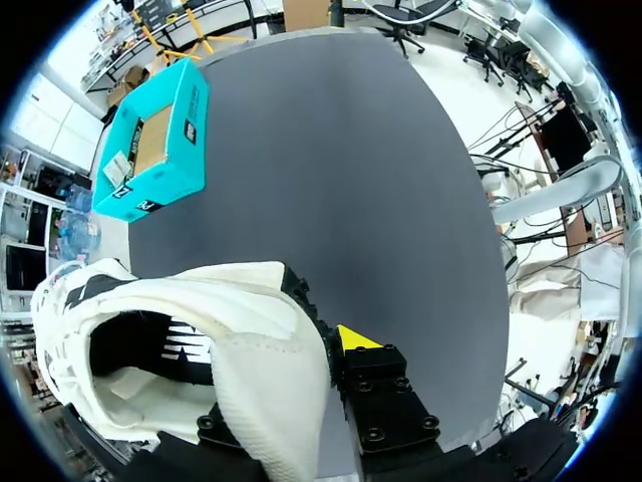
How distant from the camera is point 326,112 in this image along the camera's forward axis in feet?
1.48

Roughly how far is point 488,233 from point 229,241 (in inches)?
24.23

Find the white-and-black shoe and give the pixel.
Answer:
[252,332]

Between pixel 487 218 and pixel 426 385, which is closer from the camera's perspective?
pixel 426 385

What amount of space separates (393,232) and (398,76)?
0.51 meters

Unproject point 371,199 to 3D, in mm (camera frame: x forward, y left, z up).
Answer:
(423, -109, 97)

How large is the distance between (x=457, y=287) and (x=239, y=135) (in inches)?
24.85

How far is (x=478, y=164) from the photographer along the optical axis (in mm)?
837

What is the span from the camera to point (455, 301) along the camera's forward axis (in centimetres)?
39.5

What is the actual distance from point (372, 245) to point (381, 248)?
0.02 meters

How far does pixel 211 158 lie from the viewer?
0.44 metres

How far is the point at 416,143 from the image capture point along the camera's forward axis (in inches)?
17.24

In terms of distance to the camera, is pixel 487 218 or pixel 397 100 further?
pixel 397 100

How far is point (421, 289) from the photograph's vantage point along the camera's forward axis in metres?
0.40

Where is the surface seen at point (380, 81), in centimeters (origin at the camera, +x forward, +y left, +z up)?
(46.5, -18.1, 48.3)

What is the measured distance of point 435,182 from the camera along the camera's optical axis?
1.396 feet

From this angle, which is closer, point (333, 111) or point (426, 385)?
point (426, 385)

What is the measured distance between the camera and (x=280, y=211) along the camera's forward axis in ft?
1.39
